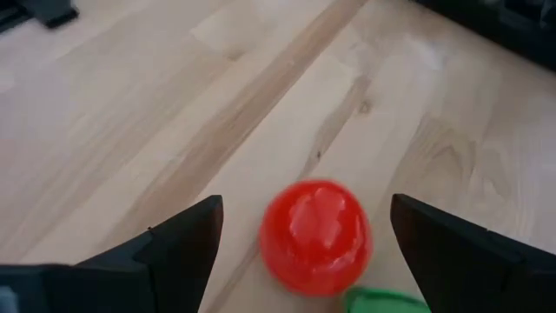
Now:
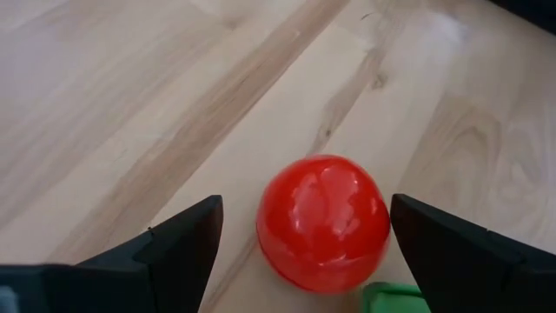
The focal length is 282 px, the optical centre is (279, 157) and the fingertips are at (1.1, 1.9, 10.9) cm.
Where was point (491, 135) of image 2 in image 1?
[465, 153]
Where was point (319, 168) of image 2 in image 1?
[312, 189]
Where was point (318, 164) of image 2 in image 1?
[311, 187]
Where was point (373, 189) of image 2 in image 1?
[358, 207]
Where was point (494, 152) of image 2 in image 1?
[468, 169]
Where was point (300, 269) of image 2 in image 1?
[295, 274]
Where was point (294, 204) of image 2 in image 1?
[291, 220]
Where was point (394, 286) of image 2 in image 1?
[372, 290]
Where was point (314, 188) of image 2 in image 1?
[309, 206]
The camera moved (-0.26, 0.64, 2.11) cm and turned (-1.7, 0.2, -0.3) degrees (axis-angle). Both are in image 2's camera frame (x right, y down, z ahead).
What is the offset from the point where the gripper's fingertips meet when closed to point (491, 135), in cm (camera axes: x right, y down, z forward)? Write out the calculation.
Match in image 1: (465, 153)
Lens distortion: small
With the camera's turn undone = (465, 153) rotated by (1.7, -0.2, 0.3) degrees = (464, 146)
Parallax in x = 464 - 491 = -27 px
Pixels from centre = 464 - 279 = 185 px
Depth = (focal length * move right - pixels from centre * move ahead) / parallax = (282 * (-0.26) - 185 * 2.11) / (-27) = (-73.32 - 390.35) / (-27) = -463.67 / (-27) = 17.2 cm
Right of the camera ≈ 13.1 cm
Down from the camera ≈ -1.4 cm
Offset = (right, down, depth) - fingertips = (13.1, -1.4, 17.2) - (1.1, 1.9, 10.9) = (12.0, -3.3, 6.3) cm
Between the fingers? no
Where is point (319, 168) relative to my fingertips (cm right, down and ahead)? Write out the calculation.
Match in image 1: (312, 189)
Lens distortion: small
With the camera's turn undone = (312, 189) rotated by (1.7, -0.2, 0.3) degrees = (311, 181)
Parallax in y = 181 - 168 = 13 px
Pixels from centre = 181 - 157 = 24 px
Depth = (focal length * move down - pixels from centre * move ahead) / parallax = (282 * 0.64 - 24 * 2.11) / 13 = (180.48 - 50.64) / 13 = 129.84 / 13 = 10.0 cm
Right of the camera = (x - centre x) * depth / focal length = (319 - 279) * 10.0 / 282 = 1.4 cm
Down from the camera = (y - centre y) * depth / focal length = (168 - 157) * 10.0 / 282 = 0.4 cm
Offset = (right, down, depth) - fingertips = (1.4, 0.4, 10.0) - (1.1, 1.9, 10.9) = (0.3, -1.5, -0.9) cm
Between the fingers? maybe
